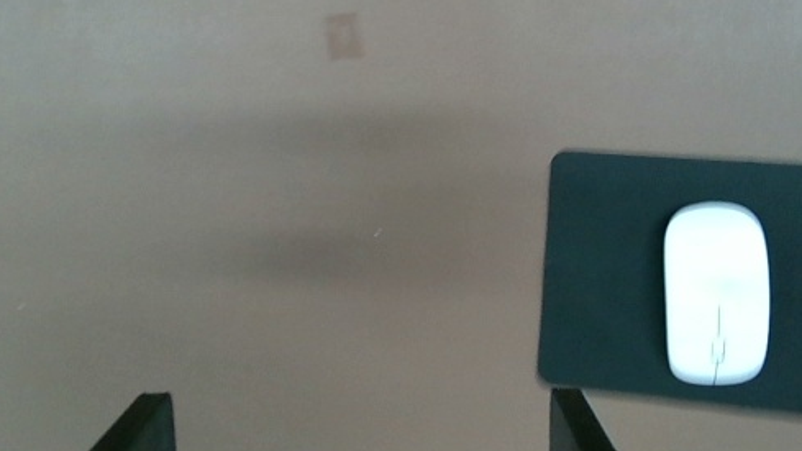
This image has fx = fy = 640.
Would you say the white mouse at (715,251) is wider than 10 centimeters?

Nope

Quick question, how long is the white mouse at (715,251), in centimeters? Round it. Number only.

12

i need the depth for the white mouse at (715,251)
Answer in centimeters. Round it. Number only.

38

